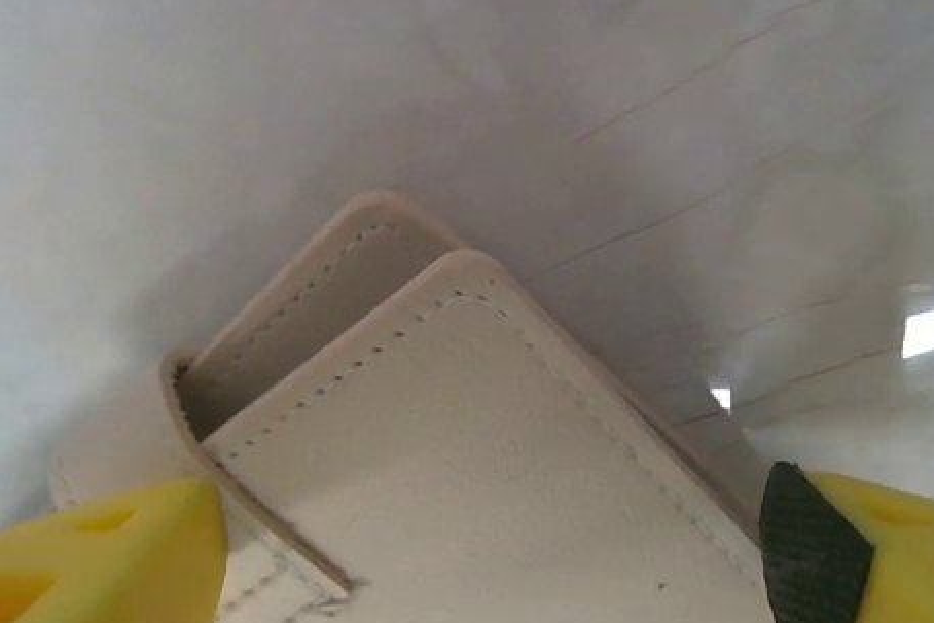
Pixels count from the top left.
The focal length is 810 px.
> How would the gripper need to translate, in its own coordinates, for its tips to touch the card holder seen at (x=474, y=436) (cm)?
0.2 centimeters to the left, 0.8 centimeters up and 0.4 centimeters forward
